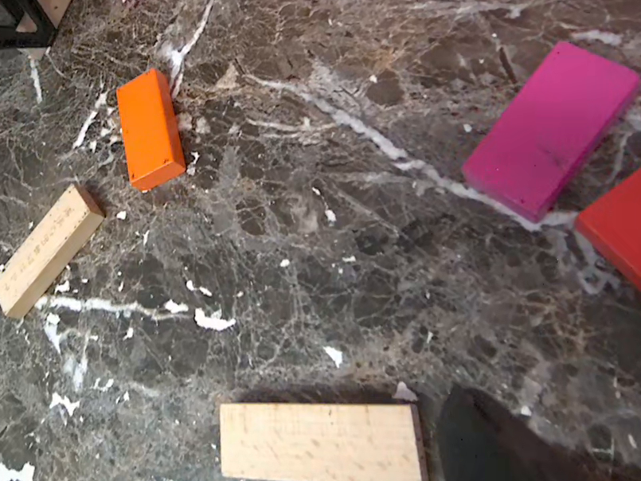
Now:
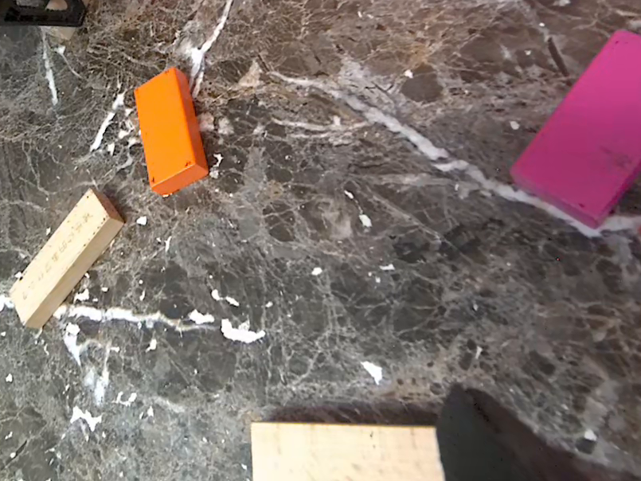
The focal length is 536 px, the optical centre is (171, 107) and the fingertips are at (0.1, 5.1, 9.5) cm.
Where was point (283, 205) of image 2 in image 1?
[255, 201]
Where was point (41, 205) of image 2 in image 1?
[24, 200]
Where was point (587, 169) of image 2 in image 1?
[528, 168]
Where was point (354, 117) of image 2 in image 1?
[323, 118]
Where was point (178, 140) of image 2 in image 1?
[158, 138]
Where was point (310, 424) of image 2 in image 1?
[275, 404]
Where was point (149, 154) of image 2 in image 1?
[129, 151]
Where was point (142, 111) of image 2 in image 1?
[124, 111]
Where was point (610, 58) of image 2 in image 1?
[550, 68]
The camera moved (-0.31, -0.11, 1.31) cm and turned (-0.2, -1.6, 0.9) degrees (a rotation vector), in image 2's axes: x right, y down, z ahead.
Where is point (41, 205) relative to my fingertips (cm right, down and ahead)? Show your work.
Same point in image 1: (24, 200)
Lens distortion: small
Corrected for the turn = (24, 200) rotated by (0.2, 1.6, -0.9) degrees = (42, 200)
Disparity in y = 200 - 205 = -5 px, too small to triangulate
Estimated depth ≈ 34.2 cm
Right of the camera ≈ -8.3 cm
Down from the camera ≈ 5.8 cm
Offset = (right, down, depth) - fingertips = (-8.3, 5.8, 34.2) - (0.1, 5.1, 9.5) = (-8.4, 0.7, 24.7) cm
Between the fingers? no
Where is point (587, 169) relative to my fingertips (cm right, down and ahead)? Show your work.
Same point in image 1: (528, 168)
Lens distortion: small
Corrected for the turn = (528, 168) rotated by (0.2, 1.6, -0.9) degrees = (551, 161)
Disparity in x = 551 - 587 = -36 px
Pixels from centre = 551 - 171 = 380 px
Depth = (focal length · move right - pixels from centre · move ahead) / disparity = (536 · (-0.31) - 380 · 1.31) / (-36) = (-166.16 - 497.8) / (-36) = -663.96 / (-36) = 18.4 cm
Right of the camera = (x - centre x) · depth / focal length = (587 - 171) · 18.4 / 536 = 14.3 cm
Down from the camera = (y - centre y) · depth / focal length = (169 - 107) · 18.4 / 536 = 2.1 cm
Offset = (right, down, depth) - fingertips = (14.3, 2.1, 18.4) - (0.1, 5.1, 9.5) = (14.2, -3.0, 8.9) cm
Between the fingers? no
